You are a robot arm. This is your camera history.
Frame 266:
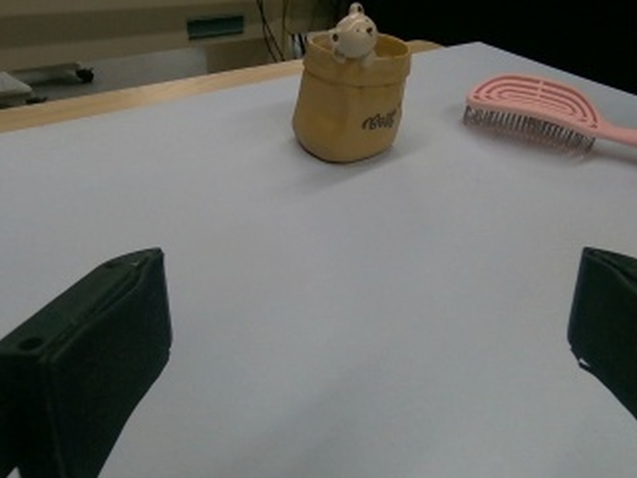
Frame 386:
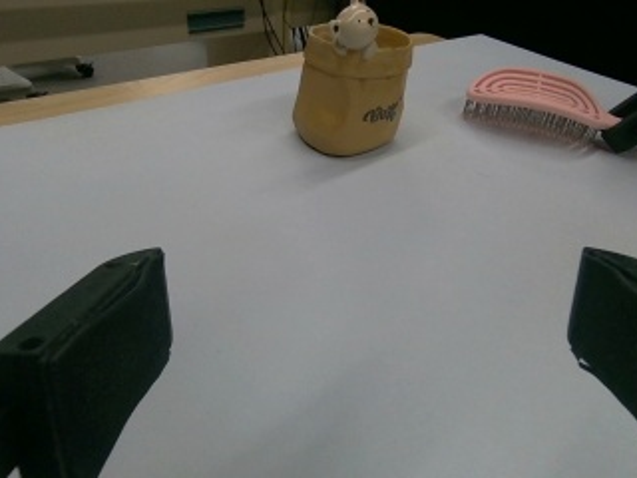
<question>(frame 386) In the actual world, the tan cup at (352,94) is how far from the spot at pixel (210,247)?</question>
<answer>0.144 m</answer>
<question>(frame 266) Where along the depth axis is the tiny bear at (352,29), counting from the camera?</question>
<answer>0.264 m</answer>
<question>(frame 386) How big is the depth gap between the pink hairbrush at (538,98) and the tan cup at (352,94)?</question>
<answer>0.076 m</answer>
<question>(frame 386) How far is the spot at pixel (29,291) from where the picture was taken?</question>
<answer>0.204 m</answer>
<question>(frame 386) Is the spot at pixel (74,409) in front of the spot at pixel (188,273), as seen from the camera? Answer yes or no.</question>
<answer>yes</answer>
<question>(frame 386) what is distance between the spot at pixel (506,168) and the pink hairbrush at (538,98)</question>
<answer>0.085 m</answer>
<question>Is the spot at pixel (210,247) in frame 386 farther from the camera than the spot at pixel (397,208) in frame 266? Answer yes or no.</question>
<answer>no</answer>
